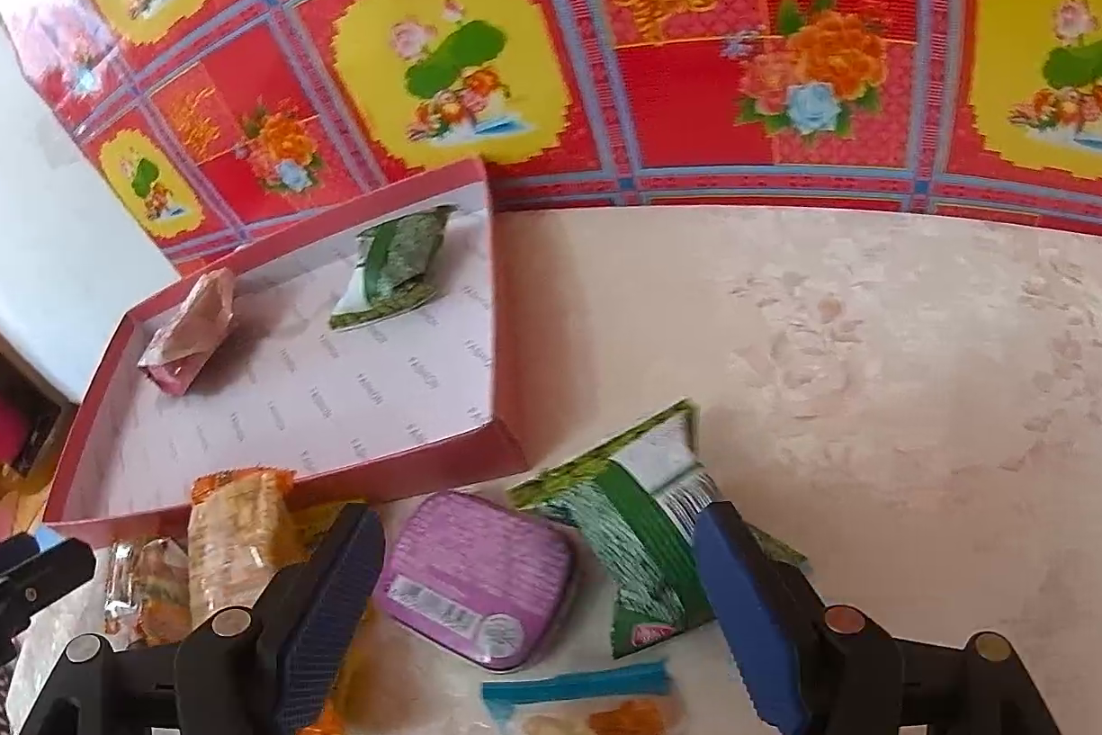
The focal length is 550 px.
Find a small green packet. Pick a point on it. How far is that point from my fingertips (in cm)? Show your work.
Where the fingertips would meet: pixel (547, 517), depth ≈ 12.9 cm
Small green packet: pixel (389, 271), depth ≈ 24.0 cm
Ahead = object depth - fingertip depth = 24.0 - 12.9 = 11.1 cm
Right of the fingertips ≈ -7.0 cm
Down from the fingertips ≈ -7.9 cm
Distance = sqrt(ahead^2 + right^2 + down^2) = sqrt(11.1^2 + (-7.0)^2 + (-7.9)^2) = 15.3 cm
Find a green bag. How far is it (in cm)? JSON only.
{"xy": [631, 527], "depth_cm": 13.5}
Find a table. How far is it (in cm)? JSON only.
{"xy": [946, 392], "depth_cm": 15.5}
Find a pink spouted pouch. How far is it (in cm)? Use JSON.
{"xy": [190, 329], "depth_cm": 24.9}
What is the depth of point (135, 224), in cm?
40.4
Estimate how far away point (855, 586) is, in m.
0.131
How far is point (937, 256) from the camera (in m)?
0.188
